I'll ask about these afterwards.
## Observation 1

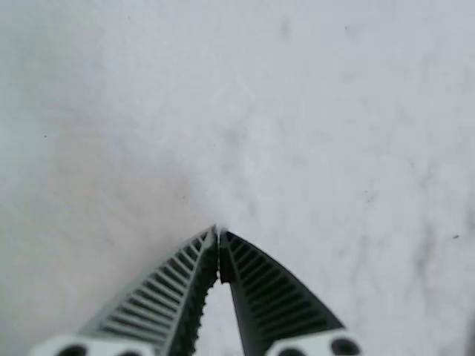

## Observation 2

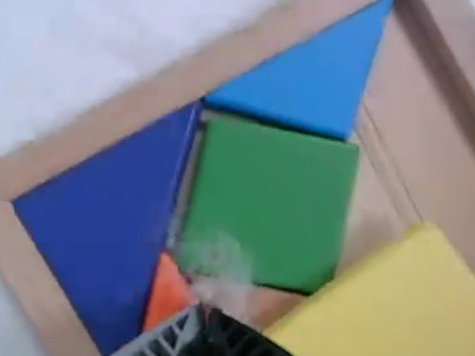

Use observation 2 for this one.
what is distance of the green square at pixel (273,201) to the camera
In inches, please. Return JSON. {"estimate_in": 5.1}
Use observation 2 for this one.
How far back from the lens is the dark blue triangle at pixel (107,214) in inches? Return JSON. {"estimate_in": 5.1}
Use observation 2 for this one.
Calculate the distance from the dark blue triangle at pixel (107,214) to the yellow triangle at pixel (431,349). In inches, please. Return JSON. {"estimate_in": 3.1}
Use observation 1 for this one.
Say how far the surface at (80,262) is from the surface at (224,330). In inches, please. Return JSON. {"estimate_in": 2.9}
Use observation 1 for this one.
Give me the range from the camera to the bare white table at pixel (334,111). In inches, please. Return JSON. {"estimate_in": 6.2}
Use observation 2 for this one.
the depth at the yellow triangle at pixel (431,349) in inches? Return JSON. {"estimate_in": 4.9}
